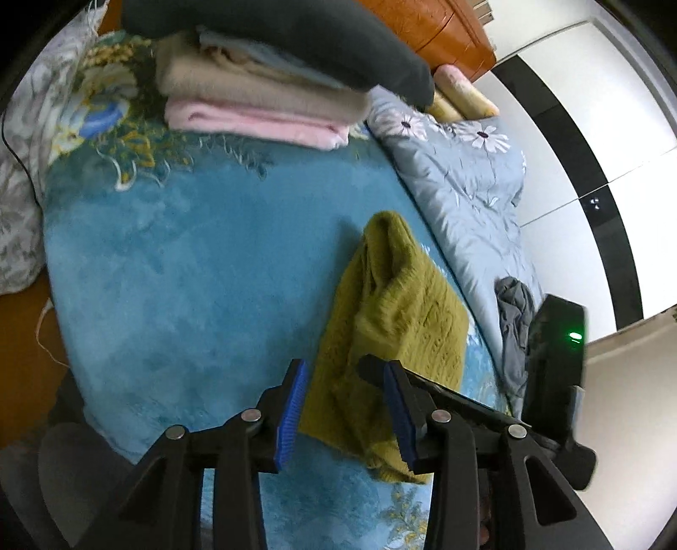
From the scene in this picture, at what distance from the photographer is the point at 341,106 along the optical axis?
1.044ft

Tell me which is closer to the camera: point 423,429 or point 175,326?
point 423,429

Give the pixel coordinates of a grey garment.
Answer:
(514, 322)

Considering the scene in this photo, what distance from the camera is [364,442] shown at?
19.6 centimetres

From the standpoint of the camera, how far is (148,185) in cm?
19.1

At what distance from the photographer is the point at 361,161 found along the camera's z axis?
0.45 m

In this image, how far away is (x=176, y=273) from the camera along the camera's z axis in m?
0.19

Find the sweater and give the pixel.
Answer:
[394, 322]

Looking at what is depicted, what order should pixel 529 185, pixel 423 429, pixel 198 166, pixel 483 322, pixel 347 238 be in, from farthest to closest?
pixel 529 185
pixel 483 322
pixel 347 238
pixel 198 166
pixel 423 429

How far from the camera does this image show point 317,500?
19.1cm

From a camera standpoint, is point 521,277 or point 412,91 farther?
point 521,277

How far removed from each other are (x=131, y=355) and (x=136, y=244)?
9.6cm

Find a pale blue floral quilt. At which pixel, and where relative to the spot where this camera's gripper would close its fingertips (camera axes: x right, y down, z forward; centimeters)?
(466, 178), offset (36.1, -37.4, 51.0)

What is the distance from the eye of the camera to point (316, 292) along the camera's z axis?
27.9 cm

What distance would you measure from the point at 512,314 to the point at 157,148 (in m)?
0.73

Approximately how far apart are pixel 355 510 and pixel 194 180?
1.282 feet

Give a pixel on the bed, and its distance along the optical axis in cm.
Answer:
(169,275), 18.7 cm

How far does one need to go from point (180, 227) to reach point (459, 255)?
1.616 ft

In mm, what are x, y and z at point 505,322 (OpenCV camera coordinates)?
(381, 62, 519)

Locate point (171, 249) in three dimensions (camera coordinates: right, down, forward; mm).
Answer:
(-151, -40, 194)

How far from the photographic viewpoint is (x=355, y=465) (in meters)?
0.23
